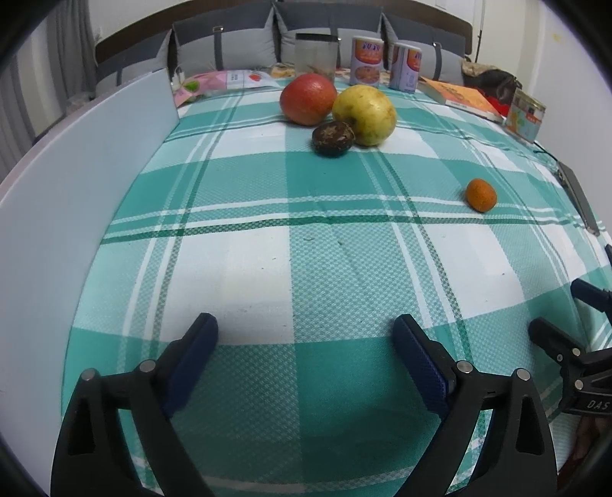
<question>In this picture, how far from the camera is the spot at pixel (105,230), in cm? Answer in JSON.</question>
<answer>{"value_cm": 15.8}</answer>
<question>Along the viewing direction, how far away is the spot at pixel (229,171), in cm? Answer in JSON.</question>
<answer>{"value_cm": 19.7}</answer>
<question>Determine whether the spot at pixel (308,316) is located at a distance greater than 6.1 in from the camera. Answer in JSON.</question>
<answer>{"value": false}</answer>
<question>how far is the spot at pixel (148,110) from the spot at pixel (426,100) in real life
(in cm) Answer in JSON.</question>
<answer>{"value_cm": 51.0}</answer>
